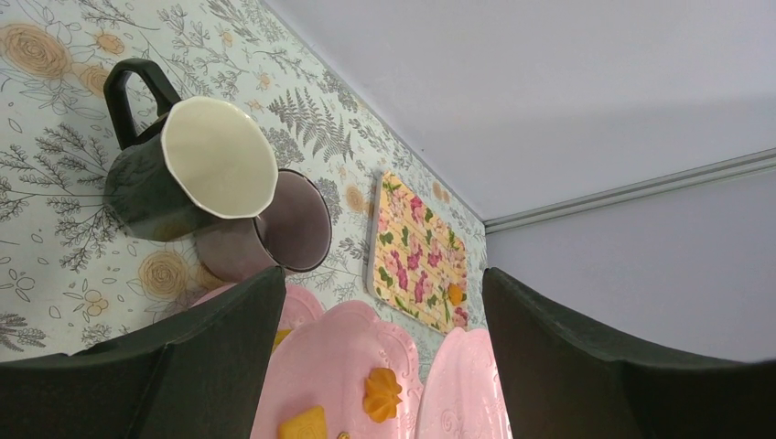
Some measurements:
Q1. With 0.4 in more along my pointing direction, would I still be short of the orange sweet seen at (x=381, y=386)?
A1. yes

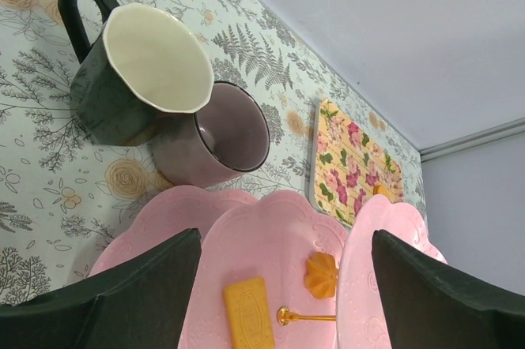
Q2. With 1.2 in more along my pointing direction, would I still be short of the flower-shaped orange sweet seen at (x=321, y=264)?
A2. yes

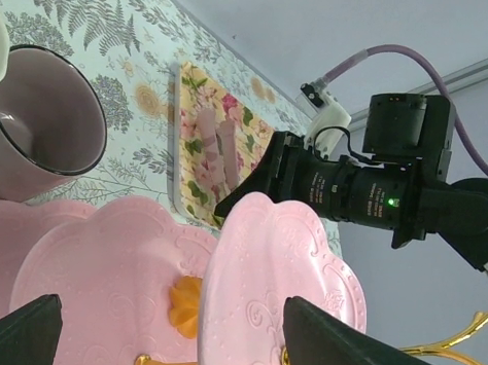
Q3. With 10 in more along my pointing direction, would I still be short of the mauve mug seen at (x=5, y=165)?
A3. no

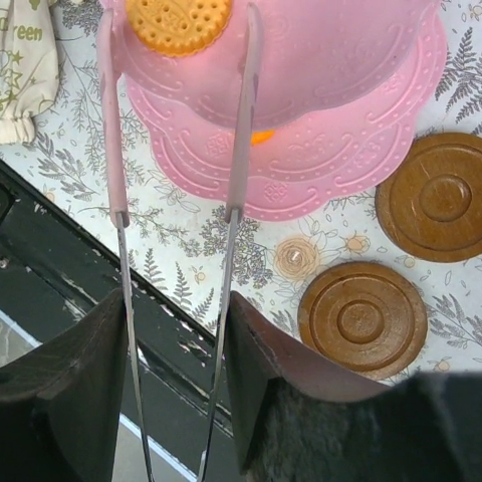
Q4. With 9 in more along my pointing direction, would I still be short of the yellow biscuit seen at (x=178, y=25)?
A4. no

